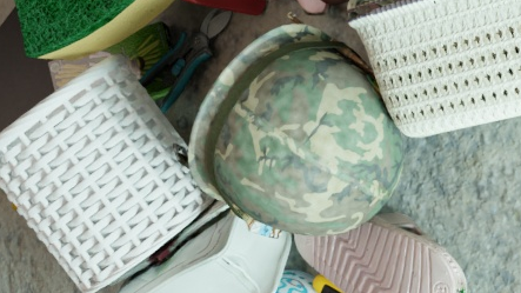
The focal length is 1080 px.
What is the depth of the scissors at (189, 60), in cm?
122.5
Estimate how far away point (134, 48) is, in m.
1.26
